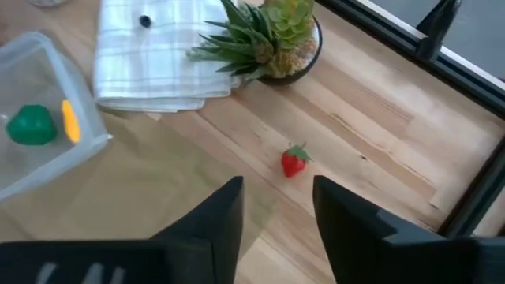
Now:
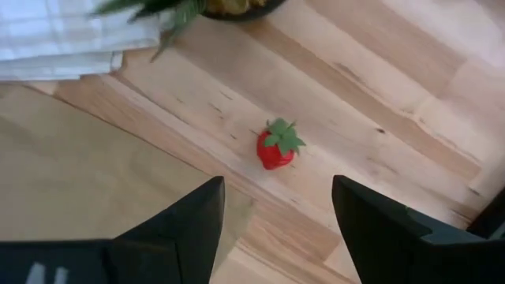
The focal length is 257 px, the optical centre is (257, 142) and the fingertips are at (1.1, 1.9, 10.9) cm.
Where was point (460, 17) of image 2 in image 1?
[407, 93]
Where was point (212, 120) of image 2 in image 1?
[253, 143]
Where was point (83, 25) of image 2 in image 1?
[189, 81]
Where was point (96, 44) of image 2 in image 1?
[194, 92]
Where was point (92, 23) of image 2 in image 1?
[194, 80]
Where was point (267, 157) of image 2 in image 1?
[287, 167]
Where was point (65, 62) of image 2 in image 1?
[171, 102]
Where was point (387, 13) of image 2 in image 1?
[362, 87]
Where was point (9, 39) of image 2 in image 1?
[148, 87]
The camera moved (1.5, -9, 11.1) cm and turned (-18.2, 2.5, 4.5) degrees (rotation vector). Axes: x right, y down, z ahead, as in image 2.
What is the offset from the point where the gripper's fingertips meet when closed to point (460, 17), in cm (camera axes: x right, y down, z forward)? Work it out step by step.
Match in image 1: (407, 93)
Lens distortion: small
Without the rotation = (407, 93) rotated by (18.2, -2.5, -4.5) degrees = (402, -11)
Parallax in x = 402 − 460 = -58 px
Pixels from centre = 402 − 257 = 145 px
Depth = (focal length × move right − pixels from centre × move ahead) ÷ parallax = (257 × 1.5 − 145 × 11.1) ÷ (-58) = (385.5 − 1609.5) ÷ (-58) = -1224 ÷ (-58) = 21.1 cm
Right of the camera ≈ 16.9 cm
Down from the camera ≈ -10.4 cm
Offset = (right, down, depth) − fingertips = (16.9, -10.4, 21.1) − (1.1, 1.9, 10.9) = (15.8, -12.3, 10.2) cm
Between the fingers? no
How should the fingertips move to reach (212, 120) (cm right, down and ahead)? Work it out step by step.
Match in image 1: (253, 143)
Lens distortion: small
Without the rotation = (253, 143) rotated by (18.2, -2.5, -4.5) degrees = (238, 59)
Parallax in y = 59 − 120 = -61 px
Pixels from centre = 59 − 142 = -83 px
Depth = (focal length × move down − pixels from centre × move ahead) ÷ parallax = (257 × (-9) − (-83) × 11.1) ÷ (-61) = (-2313 − (-921.3)) ÷ (-61) = -1391.7 ÷ (-61) = 22.8 cm
Right of the camera = (x − centre x) × depth ÷ focal length = (212 − 257) × 22.8 ÷ 257 = -4.0 cm
Down from the camera = (y − centre y) × depth ÷ focal length = (120 − 142) × 22.8 ÷ 257 = -2.0 cm
Offset = (right, down, depth) − fingertips = (-4.0, -2.0, 22.8) − (1.1, 1.9, 10.9) = (-5.1, -3.9, 11.9) cm
Between the fingers? no
